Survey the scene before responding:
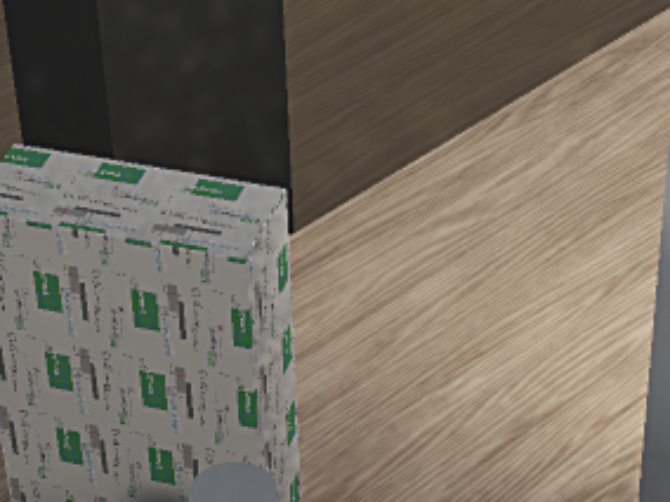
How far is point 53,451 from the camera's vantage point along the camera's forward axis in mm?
1093

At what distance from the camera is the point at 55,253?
100.7 centimetres

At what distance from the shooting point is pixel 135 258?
0.993m

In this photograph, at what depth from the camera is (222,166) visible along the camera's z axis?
2.210m
